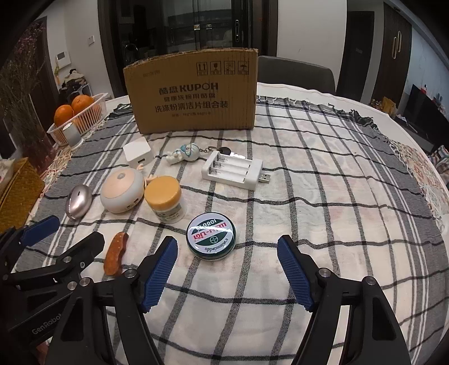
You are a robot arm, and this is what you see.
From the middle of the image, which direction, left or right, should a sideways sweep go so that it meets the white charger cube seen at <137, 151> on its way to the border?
left
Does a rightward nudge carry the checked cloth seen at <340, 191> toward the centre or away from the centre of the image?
away from the centre
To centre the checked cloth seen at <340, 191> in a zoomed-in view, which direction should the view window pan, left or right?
right
